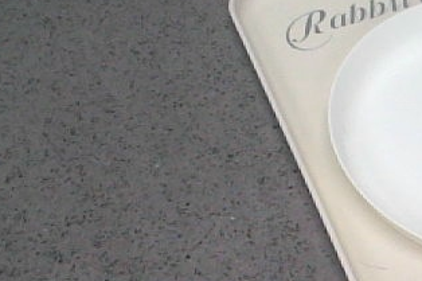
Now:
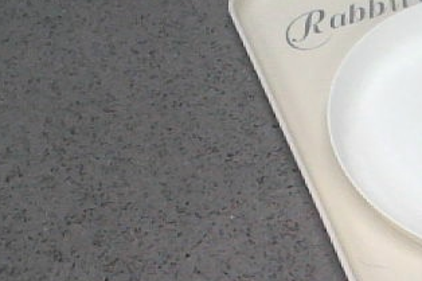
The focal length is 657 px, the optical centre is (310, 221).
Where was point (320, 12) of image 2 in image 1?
[320, 13]
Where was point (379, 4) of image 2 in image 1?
[380, 4]
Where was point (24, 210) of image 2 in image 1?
[24, 211]
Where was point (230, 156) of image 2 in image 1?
[230, 157]
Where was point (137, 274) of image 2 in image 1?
[138, 276]
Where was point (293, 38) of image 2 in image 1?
[294, 38]
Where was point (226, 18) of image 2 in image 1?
[226, 18]
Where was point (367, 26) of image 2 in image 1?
[368, 26]
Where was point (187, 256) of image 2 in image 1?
[187, 257]
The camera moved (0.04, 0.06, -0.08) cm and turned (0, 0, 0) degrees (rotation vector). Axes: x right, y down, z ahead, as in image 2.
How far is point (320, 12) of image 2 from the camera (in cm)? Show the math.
In image 1: (320, 13)
Lens distortion: small
With the camera's turn undone = (320, 13) rotated by (0, 0, 0) degrees = (320, 13)
Shift in y = 13 - 12 = 1 px, too small to triangulate
Estimated depth ~ 42.3 cm
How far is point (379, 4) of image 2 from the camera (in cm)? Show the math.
In image 1: (380, 4)
Lens distortion: small
With the camera's turn undone = (380, 4) rotated by (0, 0, 0) degrees = (380, 4)
Shift in x = 380 - 379 = 1 px, too small to triangulate
Estimated depth ~ 42.3 cm
